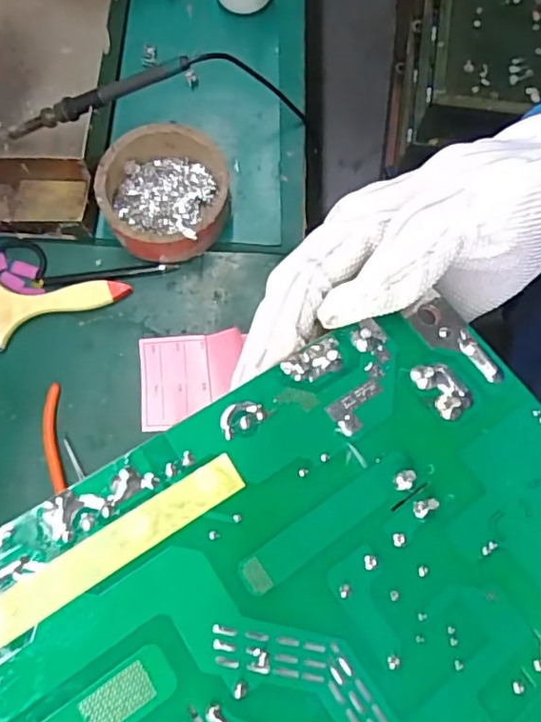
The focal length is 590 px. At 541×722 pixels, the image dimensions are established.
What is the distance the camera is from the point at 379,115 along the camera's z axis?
5.084 feet

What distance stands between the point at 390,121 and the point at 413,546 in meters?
1.41

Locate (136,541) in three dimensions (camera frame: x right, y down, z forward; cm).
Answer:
(-3.3, 4.4, 14.6)

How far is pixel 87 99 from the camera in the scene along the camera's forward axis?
54.1 cm

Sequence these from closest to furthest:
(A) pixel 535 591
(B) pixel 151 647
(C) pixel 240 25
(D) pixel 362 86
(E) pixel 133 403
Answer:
(B) pixel 151 647 < (A) pixel 535 591 < (E) pixel 133 403 < (C) pixel 240 25 < (D) pixel 362 86

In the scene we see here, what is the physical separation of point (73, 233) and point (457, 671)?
51.7cm

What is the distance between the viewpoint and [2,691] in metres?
0.13

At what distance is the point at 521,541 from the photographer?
167 millimetres

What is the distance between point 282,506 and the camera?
0.16 metres

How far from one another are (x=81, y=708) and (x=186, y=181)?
0.53m

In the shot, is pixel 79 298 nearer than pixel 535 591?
No

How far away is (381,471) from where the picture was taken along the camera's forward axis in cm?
16.7

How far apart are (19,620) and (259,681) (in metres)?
0.06

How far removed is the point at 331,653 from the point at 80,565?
2.47 inches

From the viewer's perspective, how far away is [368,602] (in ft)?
0.50

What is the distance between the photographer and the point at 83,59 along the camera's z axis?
605 millimetres

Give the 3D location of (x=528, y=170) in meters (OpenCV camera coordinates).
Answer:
(0.080, -0.060, 0.188)

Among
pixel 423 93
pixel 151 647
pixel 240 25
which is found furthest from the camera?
pixel 423 93

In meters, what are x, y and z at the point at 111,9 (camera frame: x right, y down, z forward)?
(-0.166, -0.368, 0.587)

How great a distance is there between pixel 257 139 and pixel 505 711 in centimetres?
56.4

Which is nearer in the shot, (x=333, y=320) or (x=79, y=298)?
(x=333, y=320)

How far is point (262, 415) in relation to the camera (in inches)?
6.52

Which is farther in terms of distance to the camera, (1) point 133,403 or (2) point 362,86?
(2) point 362,86
